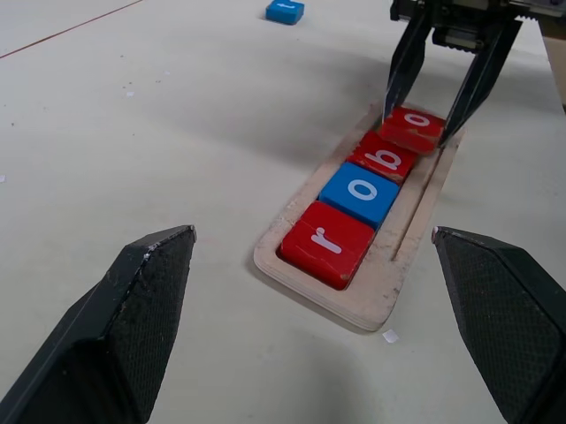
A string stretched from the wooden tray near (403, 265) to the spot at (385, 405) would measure 2.3 in.
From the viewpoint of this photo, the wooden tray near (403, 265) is 6.0 in away.
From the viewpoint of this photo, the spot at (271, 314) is 5.3 in away.
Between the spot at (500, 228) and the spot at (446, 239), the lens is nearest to the spot at (446, 239).
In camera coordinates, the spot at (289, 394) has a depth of 4.5 in.
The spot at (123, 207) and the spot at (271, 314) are 3.3 in apart.
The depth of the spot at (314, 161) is 7.8 in.
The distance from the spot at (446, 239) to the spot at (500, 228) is 4.1 in.
